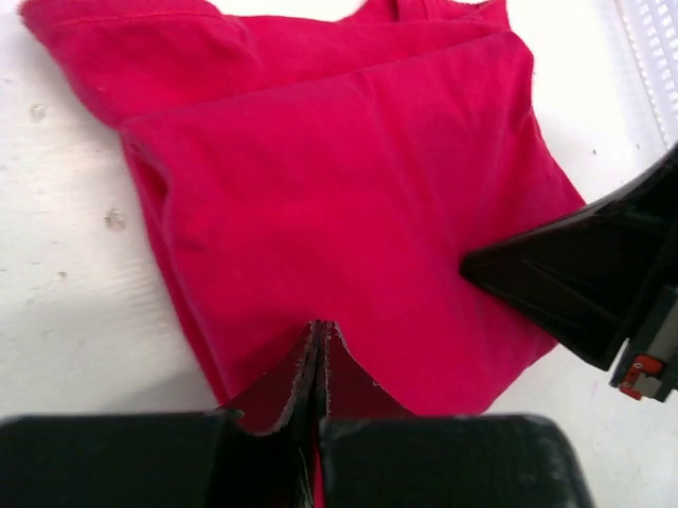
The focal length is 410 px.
How much distance separates the camera from the folded bright red t-shirt @ [339, 180]?
Answer: Estimated at 17.5 cm.
If I'm looking through this camera, how far away is the point at [47, 243]?
Answer: I'd say 14.2 cm.
how much deeper in the frame is the point at [507, 341] than the point at [641, 237]
Answer: 6.6 cm, approximately.
Estimate the camera's range to the point at [635, 289].
Answer: Estimated at 15.7 cm.
Could you estimate how far the point at [386, 35] is from the camera?
Answer: Roughly 22.1 cm.
Depth to the point at [270, 393], please.
Answer: Depth: 8.3 cm.
What is the depth value of the point at [397, 120]?
Answer: Close to 19.6 cm.
